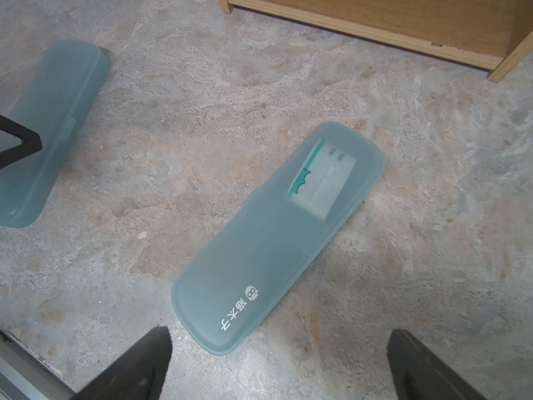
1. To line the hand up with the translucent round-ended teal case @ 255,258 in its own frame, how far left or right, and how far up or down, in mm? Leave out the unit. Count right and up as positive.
(-22, -36)
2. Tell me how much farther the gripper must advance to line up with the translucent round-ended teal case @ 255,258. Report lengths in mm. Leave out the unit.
90
